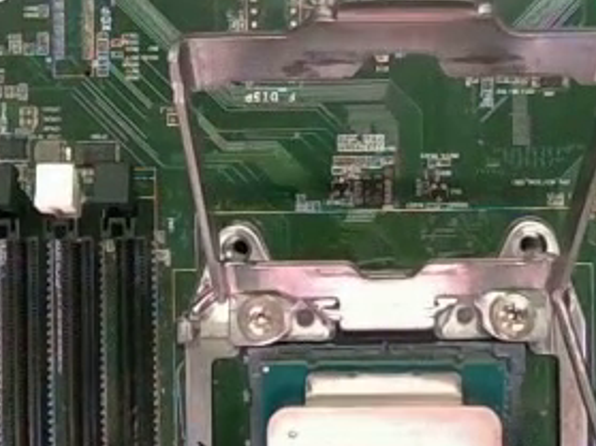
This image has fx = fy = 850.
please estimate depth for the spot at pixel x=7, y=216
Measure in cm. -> 15.6 centimetres
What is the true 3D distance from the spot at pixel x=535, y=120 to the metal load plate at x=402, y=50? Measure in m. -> 0.029 metres
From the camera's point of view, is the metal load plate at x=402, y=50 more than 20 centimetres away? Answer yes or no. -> no
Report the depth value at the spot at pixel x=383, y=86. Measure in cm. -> 16.3 centimetres
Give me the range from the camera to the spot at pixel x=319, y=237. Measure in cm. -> 16.5 centimetres
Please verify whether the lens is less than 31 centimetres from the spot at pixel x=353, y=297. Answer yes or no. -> yes
